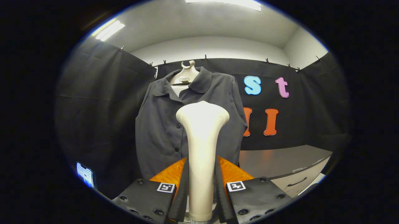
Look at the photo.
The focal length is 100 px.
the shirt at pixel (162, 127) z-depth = 0.36 m
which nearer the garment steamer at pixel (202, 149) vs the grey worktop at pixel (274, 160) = the garment steamer
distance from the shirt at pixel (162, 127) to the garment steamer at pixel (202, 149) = 0.28 m
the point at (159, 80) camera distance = 0.44 m
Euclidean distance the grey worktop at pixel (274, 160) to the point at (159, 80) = 0.72 m
